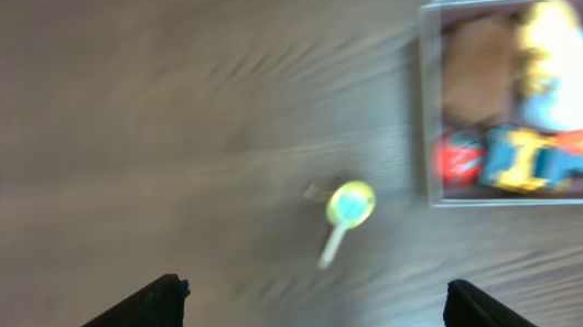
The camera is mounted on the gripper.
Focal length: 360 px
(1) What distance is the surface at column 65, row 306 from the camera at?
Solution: 49.9 centimetres
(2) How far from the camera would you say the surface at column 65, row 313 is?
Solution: 49.9 centimetres
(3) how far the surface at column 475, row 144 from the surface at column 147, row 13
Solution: 43.5 centimetres
